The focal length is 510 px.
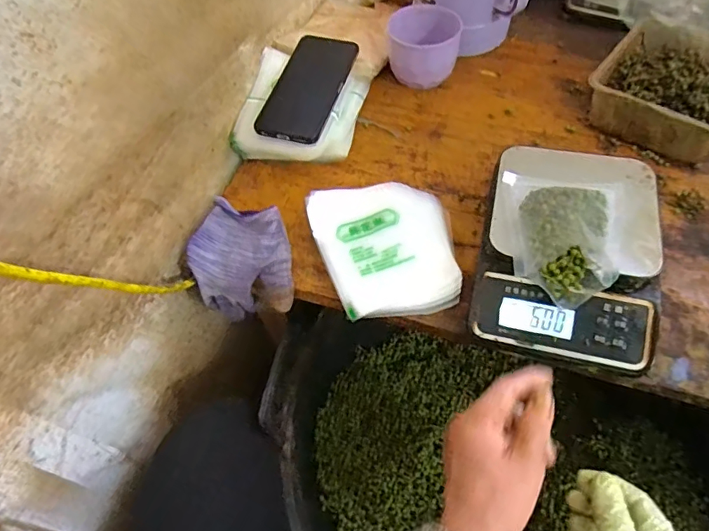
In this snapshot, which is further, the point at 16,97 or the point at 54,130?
the point at 54,130

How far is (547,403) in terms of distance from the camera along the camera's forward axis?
13.80 inches

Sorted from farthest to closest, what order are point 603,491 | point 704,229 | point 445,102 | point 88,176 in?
point 445,102
point 704,229
point 88,176
point 603,491

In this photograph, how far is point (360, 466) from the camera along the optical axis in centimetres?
58.9

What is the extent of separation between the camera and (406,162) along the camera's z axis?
59.8cm

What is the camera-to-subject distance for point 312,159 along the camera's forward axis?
58.3 centimetres

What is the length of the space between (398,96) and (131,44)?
36.8cm

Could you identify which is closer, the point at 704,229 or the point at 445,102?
the point at 704,229

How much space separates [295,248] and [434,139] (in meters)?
0.231

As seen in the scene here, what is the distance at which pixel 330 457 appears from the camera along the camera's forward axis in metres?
0.589

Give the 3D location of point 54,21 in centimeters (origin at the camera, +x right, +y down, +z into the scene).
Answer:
(-19.6, -16.0, 33.1)

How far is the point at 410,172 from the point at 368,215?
0.322 ft

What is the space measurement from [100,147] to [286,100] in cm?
24.4

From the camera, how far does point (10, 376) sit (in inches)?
14.66

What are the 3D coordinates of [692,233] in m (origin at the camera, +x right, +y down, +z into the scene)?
(0.338, -0.032, 0.507)

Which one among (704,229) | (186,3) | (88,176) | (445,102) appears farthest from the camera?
(445,102)

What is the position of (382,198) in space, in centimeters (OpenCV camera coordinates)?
(3.0, -7.1, 53.6)

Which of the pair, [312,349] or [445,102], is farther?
[445,102]

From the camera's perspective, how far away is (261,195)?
22.95 inches

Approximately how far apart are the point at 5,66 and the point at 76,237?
5.46 inches

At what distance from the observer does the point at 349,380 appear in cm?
65.2

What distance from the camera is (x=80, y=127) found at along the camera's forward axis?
1.252ft

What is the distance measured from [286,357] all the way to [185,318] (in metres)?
0.123
